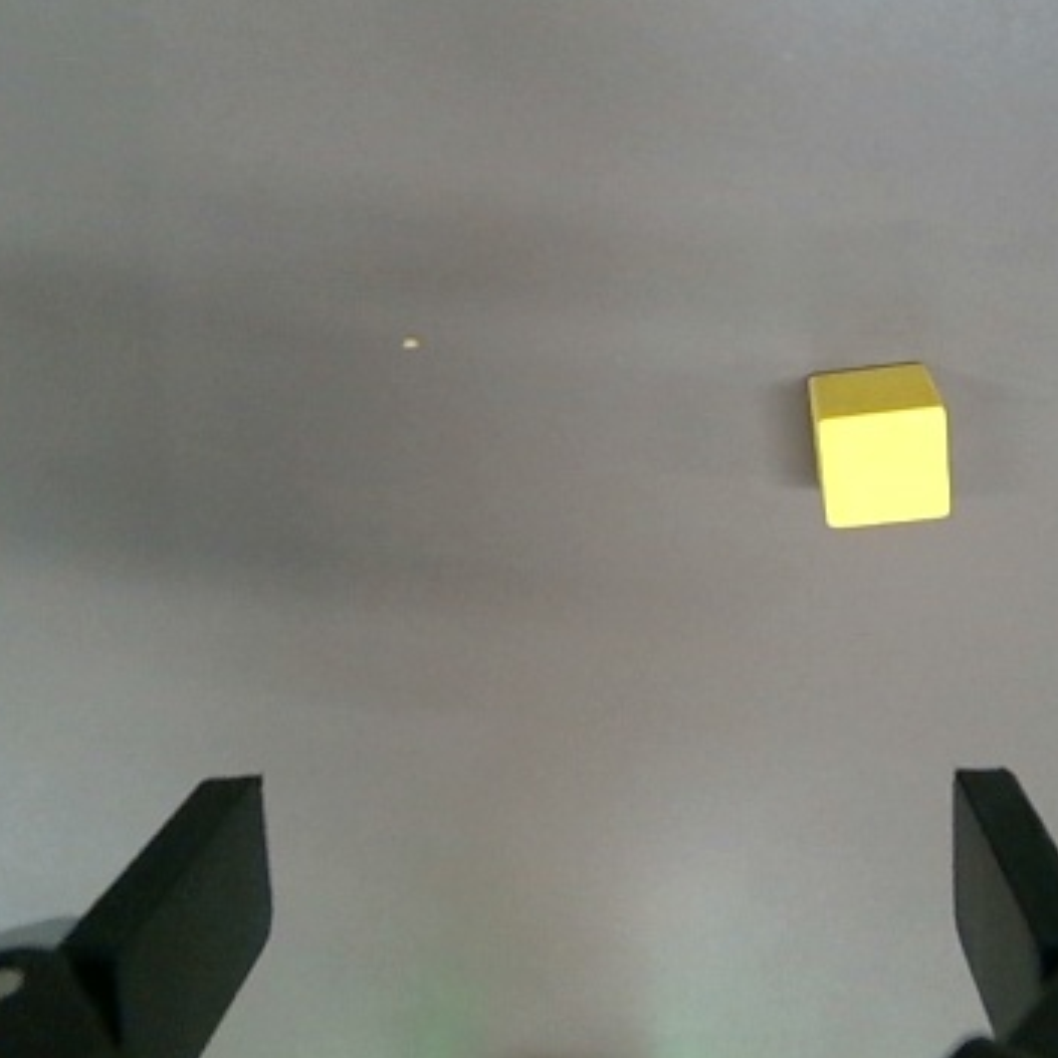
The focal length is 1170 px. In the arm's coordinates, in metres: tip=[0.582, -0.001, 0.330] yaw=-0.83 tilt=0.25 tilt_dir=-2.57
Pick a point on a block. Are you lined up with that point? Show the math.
Block: pixel (878, 417)
Where the gripper would land: (687, 229)
Error right in the picture ≈ 0.075 m
Error up in the picture ≈ -0.065 m
Picture right, in the arm's axes = (cos(yaw), sin(yaw)) = (cos(-0.83), sin(-0.83)) = (0.675, -0.738)
Picture up, in the arm's axes = (-sin(yaw), cos(yaw)) = (0.738, 0.675)
Move = error right × picture right + error up × picture up = 0.075 × (0.675, -0.738) + (-0.065) × (0.738, 0.675) = (0.003, -0.099) m
Goal = tip + move = (0.582, -0.001) + (0.003, -0.099) = (0.585, -0.100) m
Distance to move = √(0.003² + (-0.099)²) = 0.099 m
Lined up (within 0.02 m)? 0.099 ≥ 0.02, so no
